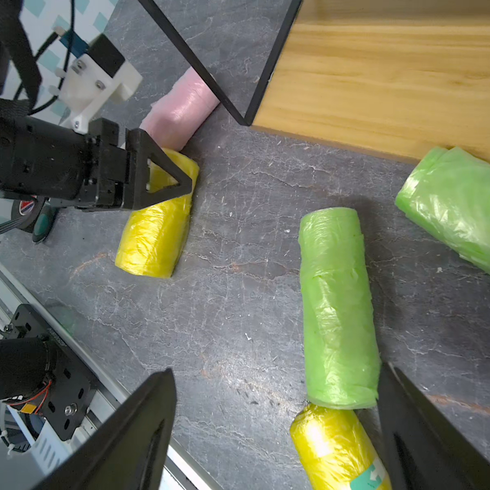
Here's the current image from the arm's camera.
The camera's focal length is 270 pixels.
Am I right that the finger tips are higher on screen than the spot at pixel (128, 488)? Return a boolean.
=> true
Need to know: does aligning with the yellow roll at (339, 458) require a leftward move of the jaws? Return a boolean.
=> false
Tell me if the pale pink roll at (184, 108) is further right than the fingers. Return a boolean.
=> false
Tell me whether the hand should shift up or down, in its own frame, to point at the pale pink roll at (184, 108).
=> up
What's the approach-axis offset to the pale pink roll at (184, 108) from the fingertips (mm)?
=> 287 millimeters
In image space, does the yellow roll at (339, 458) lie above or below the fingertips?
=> below
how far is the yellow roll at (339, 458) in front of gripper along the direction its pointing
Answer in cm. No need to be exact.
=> 4 centimeters
